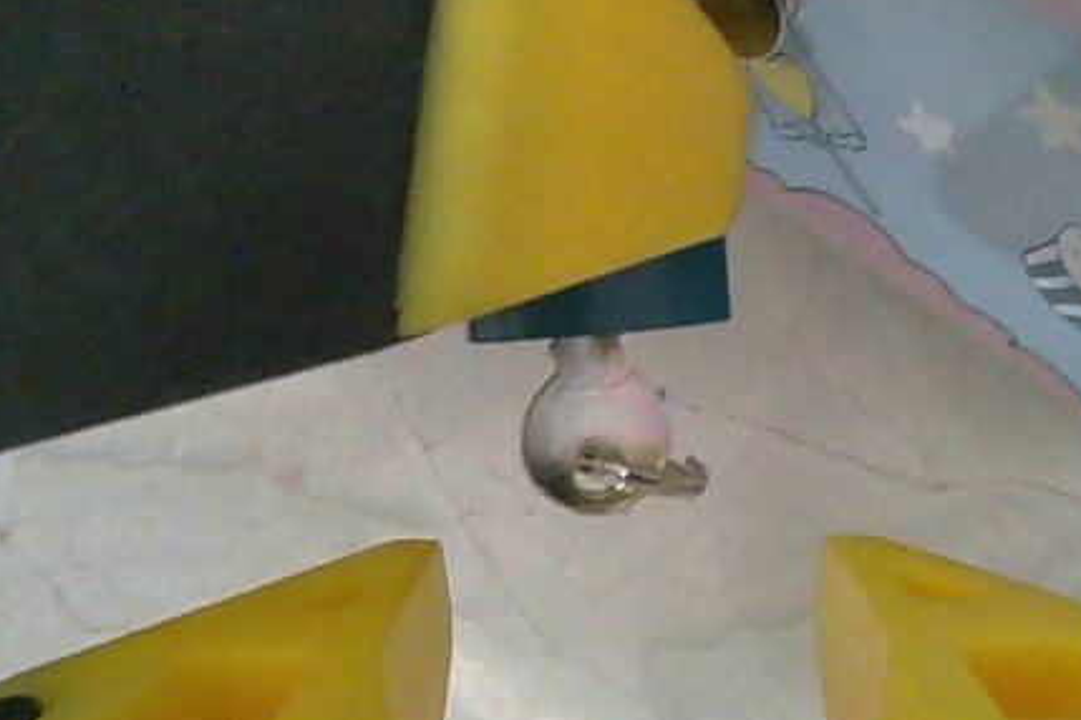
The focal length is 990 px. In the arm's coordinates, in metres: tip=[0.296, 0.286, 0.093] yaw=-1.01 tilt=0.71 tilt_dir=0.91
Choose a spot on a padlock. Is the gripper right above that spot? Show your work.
Padlock: pixel (595, 416)
Going straight down, the gripper lands at: (763, 509)
Gap right in the picture ≈ -0.002 m
Gap up in the picture ≈ 0.015 m
Picture right, in the arm's axes = (cos(yaw), sin(yaw)) = (cos(-1.01), sin(-1.01)) = (0.532, -0.847)
Picture up, in the arm's axes = (-sin(yaw), cos(yaw)) = (0.847, 0.532)
Move = gap right * picture right + gap up * picture up = -0.002 * (0.532, -0.847) + 0.015 * (0.847, 0.532) = (0.012, 0.010) m
Goal = tip + move = (0.296, 0.286) + (0.012, 0.010) = (0.308, 0.296) m
Length of the move = sqrt(0.012^2 + 0.010^2) = 0.016 m
Lined up (within 0.02 m)? 0.016 < 0.02, so yes
